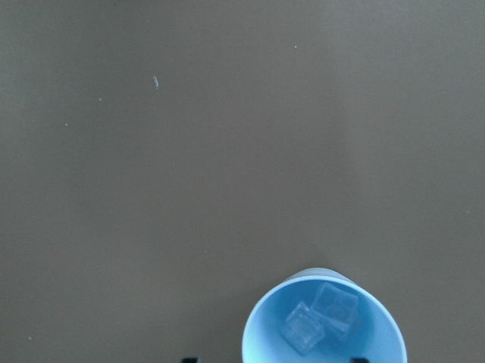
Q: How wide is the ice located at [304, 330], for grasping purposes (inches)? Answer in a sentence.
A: Measured across, the ice located at [304, 330] comes to 1.0in.
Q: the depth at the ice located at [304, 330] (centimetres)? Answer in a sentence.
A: The camera is separated from the ice located at [304, 330] by 23.3cm.
